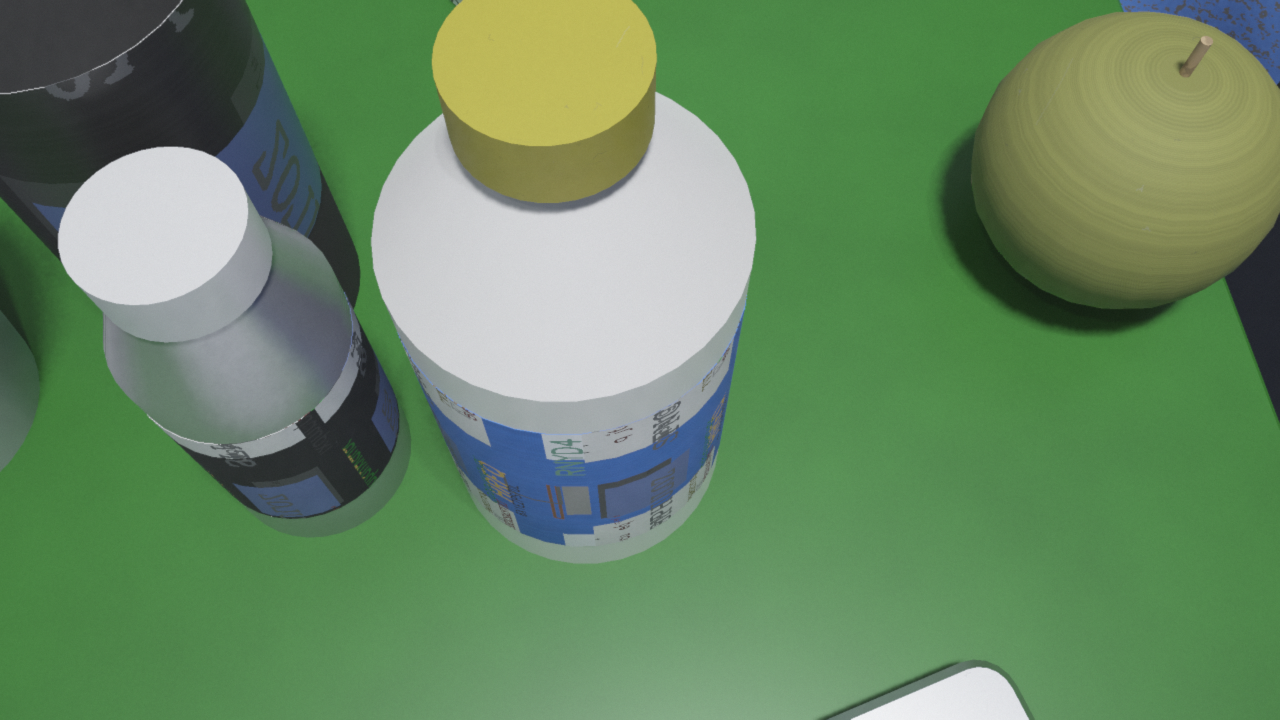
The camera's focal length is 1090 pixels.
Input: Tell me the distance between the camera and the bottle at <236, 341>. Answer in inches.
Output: Roughly 7.3 inches
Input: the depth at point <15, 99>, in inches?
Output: Roughly 6.9 inches
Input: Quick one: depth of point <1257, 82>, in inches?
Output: Roughly 9.5 inches
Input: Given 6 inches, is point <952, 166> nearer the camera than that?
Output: No
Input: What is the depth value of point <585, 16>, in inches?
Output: Roughly 5.9 inches
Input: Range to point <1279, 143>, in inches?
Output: Roughly 9.4 inches
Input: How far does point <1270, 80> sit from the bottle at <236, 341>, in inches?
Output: Roughly 8.9 inches
